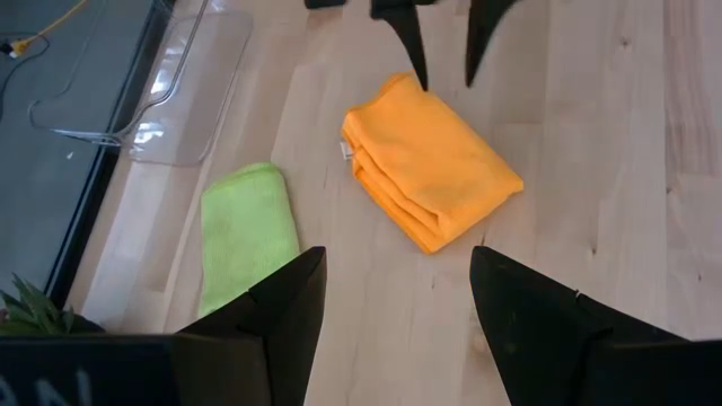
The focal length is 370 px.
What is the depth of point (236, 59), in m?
0.481
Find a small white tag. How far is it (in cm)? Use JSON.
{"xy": [346, 151], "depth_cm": 38.8}
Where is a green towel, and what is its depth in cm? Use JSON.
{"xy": [249, 227], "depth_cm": 38.0}
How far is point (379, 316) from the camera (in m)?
0.333
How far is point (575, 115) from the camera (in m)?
0.333
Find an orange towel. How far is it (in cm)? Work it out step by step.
Pixel: (432, 174)
Edges: (367, 104), (478, 221)
Span in the image = sqrt((478 - 367)^2 + (221 - 104)^2) = 161 px
Real span: about 15.6 cm
Depth = focal length * real span / span in the image = 370 * 15.6 / 161 = 35.9 cm
